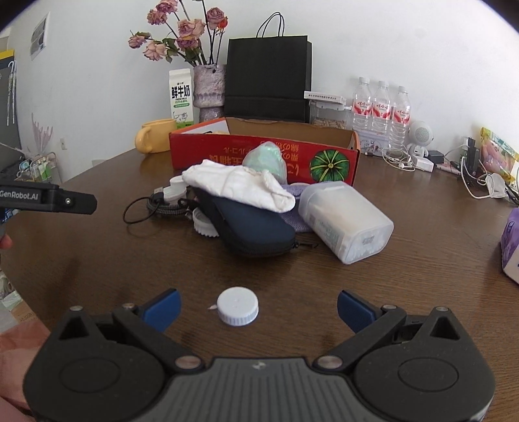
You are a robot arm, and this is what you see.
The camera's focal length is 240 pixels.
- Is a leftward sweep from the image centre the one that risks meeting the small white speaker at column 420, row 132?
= no
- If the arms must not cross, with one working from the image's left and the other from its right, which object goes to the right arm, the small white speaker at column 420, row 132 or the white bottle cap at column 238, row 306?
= the small white speaker
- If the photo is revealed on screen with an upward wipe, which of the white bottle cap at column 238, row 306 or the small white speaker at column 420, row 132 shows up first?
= the white bottle cap
